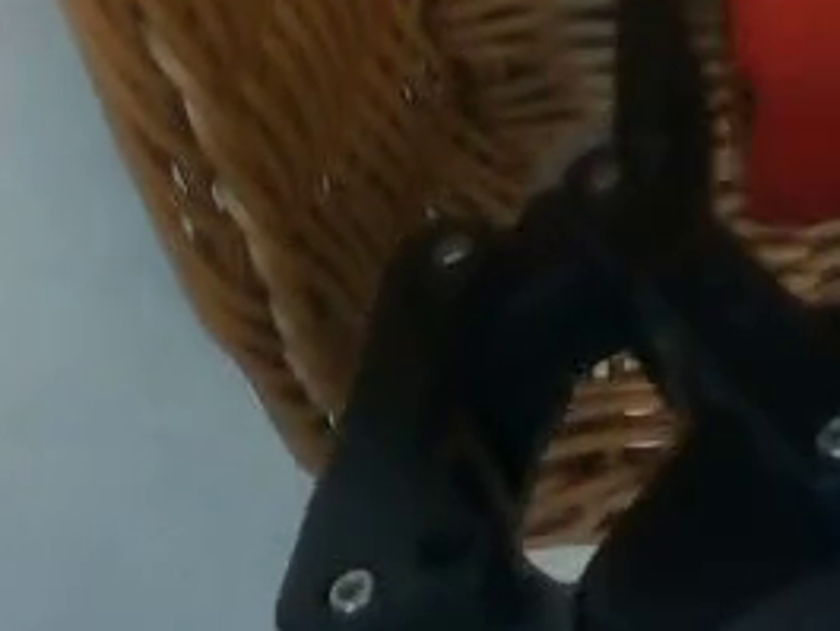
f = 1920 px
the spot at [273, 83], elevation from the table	4.7cm.
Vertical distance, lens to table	26.9cm.
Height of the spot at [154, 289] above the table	0.0cm.
